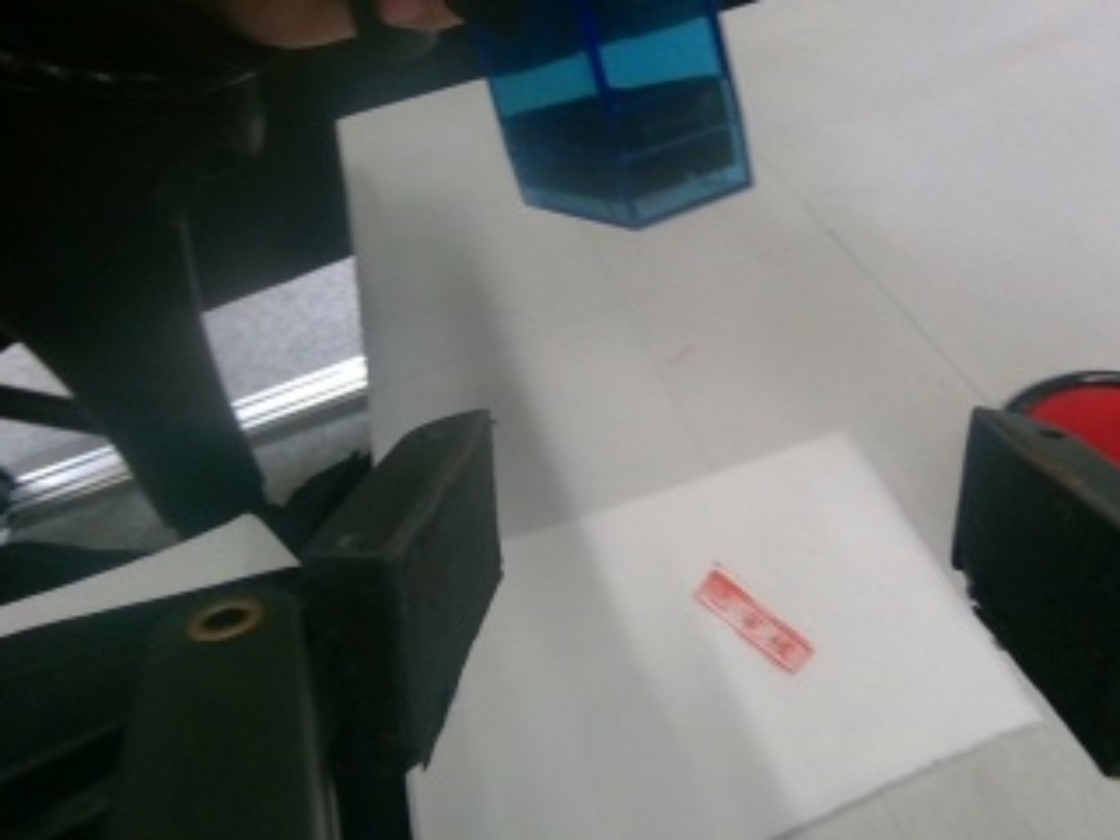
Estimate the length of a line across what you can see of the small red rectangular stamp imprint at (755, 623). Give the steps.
Actual size ≈ 3.5 cm
Edge pixels: (704, 582), (805, 663)
Size in the image = sqrt((805 - 704)^2 + (663 - 582)^2) = 129 px
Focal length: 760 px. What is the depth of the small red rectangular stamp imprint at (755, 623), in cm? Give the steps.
Distance = focal length * actual size / size in the image = 760 * 3.5 / 129 = 20.6 cm
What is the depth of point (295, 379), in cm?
130.8
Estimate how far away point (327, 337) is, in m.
1.368
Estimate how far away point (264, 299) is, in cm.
146.4
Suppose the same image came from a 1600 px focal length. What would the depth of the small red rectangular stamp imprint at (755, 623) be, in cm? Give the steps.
Distance = focal length * actual size / size in the image = 1600 * 3.5 / 129 = 43.4 cm
